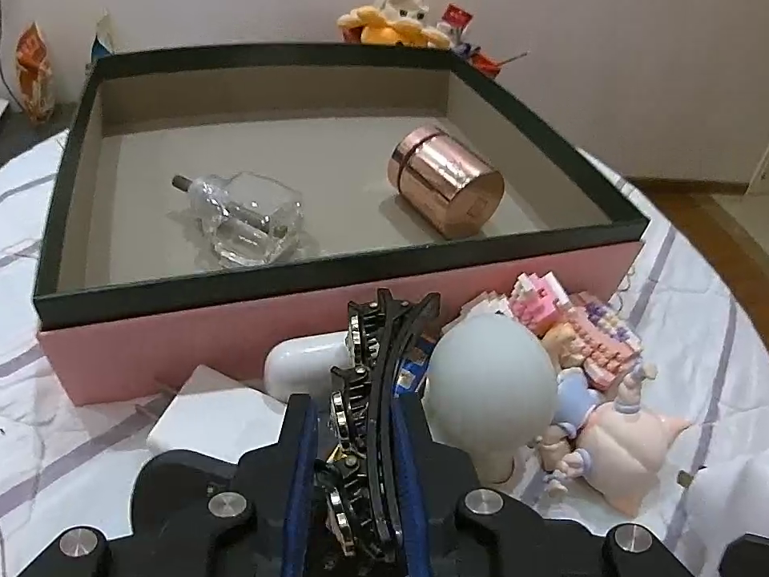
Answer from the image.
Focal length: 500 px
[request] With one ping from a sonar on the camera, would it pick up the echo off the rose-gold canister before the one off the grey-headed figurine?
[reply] no
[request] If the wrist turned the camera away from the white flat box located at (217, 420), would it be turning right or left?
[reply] right
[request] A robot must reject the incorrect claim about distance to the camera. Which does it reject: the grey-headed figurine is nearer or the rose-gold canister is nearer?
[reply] the rose-gold canister is nearer
